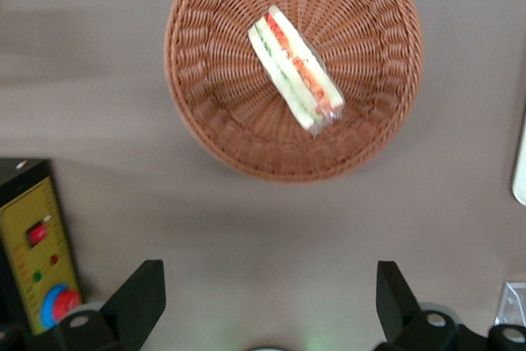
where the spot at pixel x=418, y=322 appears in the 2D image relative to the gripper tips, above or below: below
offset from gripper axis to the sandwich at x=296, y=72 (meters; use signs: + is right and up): [0.009, 0.096]
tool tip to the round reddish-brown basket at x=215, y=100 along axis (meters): 0.320
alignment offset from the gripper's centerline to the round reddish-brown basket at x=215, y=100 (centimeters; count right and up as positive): [-9.6, 6.5]
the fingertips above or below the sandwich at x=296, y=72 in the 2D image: below
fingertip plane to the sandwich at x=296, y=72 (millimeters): 229
